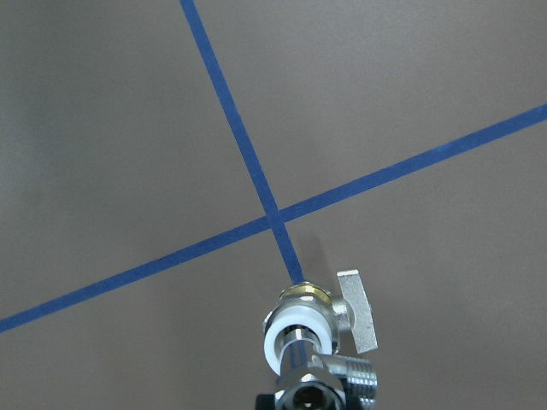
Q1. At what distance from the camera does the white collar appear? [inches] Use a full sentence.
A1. The distance between the camera and the white collar comes out to 7.6 in.

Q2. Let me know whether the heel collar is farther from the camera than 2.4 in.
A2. I can't tell, because I don't see any heel collar.

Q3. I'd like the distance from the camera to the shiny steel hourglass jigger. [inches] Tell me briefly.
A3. I can't see the shiny steel hourglass jigger here.

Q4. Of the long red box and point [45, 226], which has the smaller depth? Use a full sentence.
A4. I don't see any long red box in this image.

